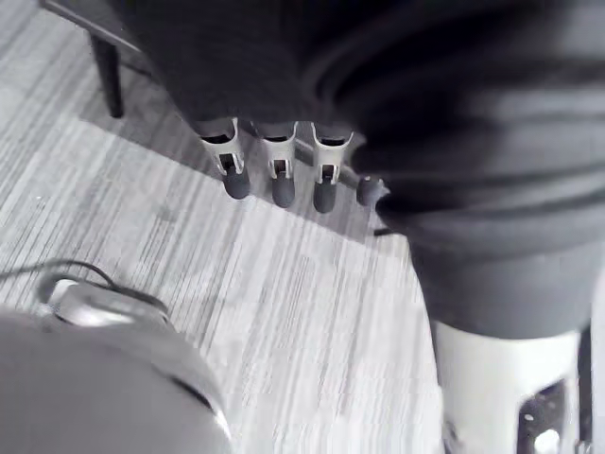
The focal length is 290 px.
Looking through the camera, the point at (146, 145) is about 0.52 m away.
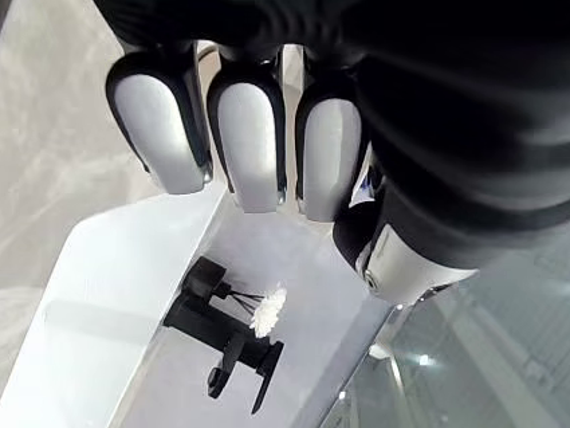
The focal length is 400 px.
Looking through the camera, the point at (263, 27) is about 0.07 m away.
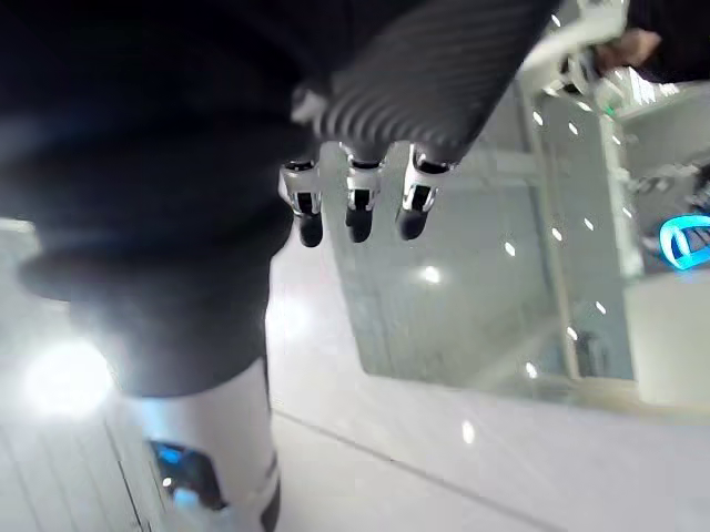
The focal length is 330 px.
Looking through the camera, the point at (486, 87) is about 0.06 m away.
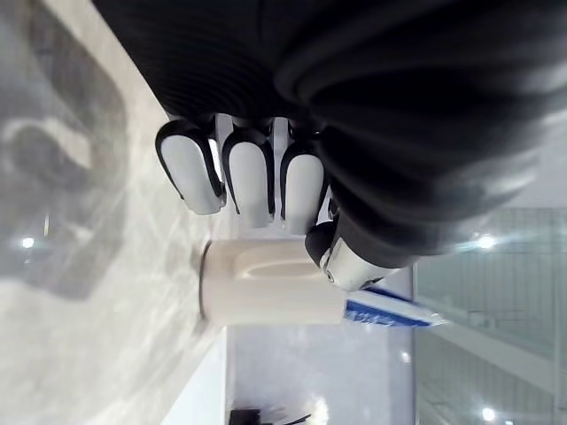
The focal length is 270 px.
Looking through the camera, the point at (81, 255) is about 0.07 m away.
